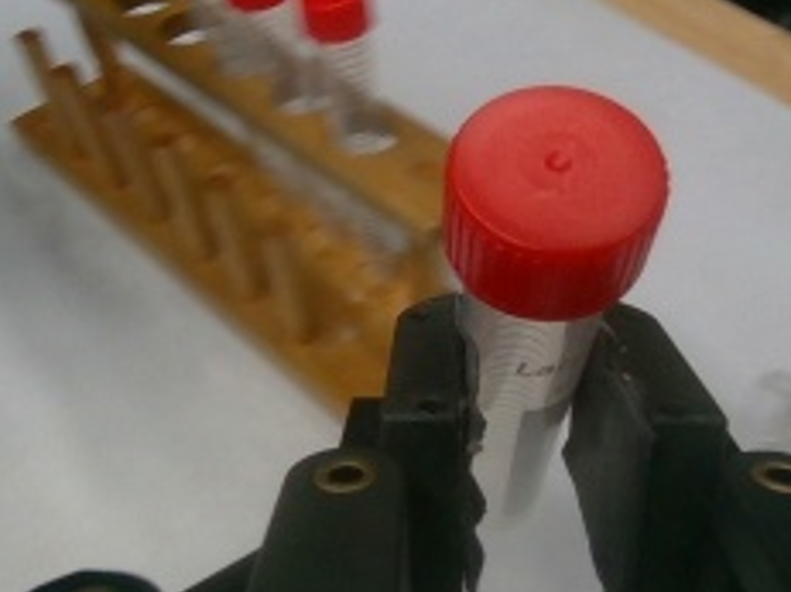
Prompt: Could you tell me whether the red cap seen at 556,193 would fit into a gap 39 mm wide?
A: No
B: Yes
Response: B: Yes

